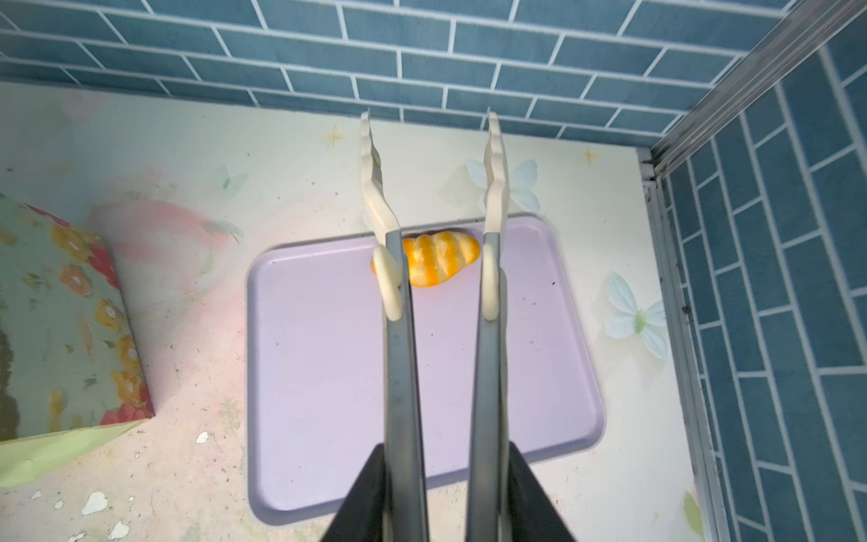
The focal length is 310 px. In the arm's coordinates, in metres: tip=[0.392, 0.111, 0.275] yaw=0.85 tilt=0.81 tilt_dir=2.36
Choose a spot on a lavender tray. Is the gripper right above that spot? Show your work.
Lavender tray: at (314, 309)
Going straight down, the gripper lands at: (421, 416)
Offset right in the picture ≈ -0.128 m
Offset up in the picture ≈ 0.110 m
Picture right, in the arm's axes = (cos(yaw), sin(yaw)) = (cos(0.85), sin(0.85)) = (0.660, 0.751)
Picture up, in the arm's axes = (-sin(yaw), cos(yaw)) = (-0.751, 0.660)
Move = offset right × picture right + offset up × picture up = -0.128 × (0.660, 0.751) + 0.110 × (-0.751, 0.660) = (-0.167, -0.024) m
Target = tip + move = (0.392, 0.111) + (-0.167, -0.024) = (0.225, 0.087) m
Distance to move = √((-0.167)² + (-0.024)²) = 0.169 m
Lined up (within 0.02 m)? 0.169 ≥ 0.02, so no
